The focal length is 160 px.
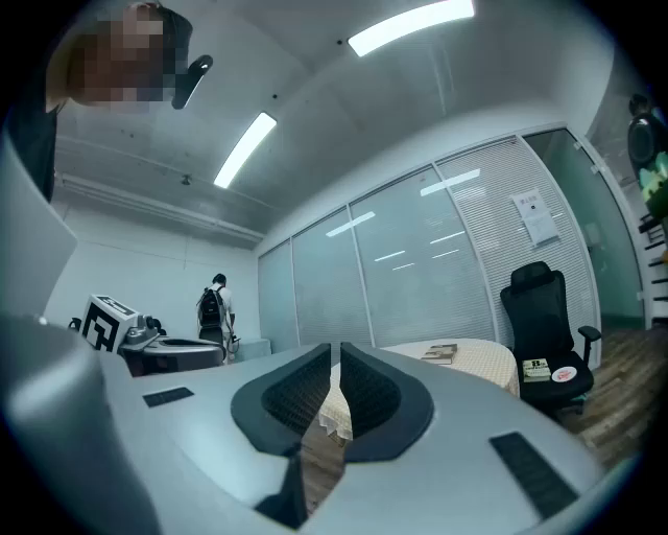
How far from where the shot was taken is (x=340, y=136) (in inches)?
78.65

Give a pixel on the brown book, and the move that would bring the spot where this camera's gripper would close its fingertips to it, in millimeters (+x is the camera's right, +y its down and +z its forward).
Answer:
(439,354), offset (547, 403, 564)

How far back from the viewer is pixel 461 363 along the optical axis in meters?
0.547

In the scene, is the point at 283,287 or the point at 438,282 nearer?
the point at 438,282

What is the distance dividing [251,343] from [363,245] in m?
2.203

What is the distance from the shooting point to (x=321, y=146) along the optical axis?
2.125m

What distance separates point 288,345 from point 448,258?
2232 mm

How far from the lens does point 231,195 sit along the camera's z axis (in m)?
2.542

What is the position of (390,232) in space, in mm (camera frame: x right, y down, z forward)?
(549, -342, 1510)

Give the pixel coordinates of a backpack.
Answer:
(213, 309)

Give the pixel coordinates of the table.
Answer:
[475,366]

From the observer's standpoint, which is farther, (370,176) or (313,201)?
(313,201)

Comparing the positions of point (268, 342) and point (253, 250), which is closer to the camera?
point (268, 342)

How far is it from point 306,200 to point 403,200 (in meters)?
1.492

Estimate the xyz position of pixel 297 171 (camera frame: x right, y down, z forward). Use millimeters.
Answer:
(-657, -1651, 2472)

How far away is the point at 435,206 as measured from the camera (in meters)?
1.275

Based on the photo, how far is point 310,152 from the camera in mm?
2181

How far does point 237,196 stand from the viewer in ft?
8.547

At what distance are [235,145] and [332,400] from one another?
221.8 cm

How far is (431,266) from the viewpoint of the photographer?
1.243 metres
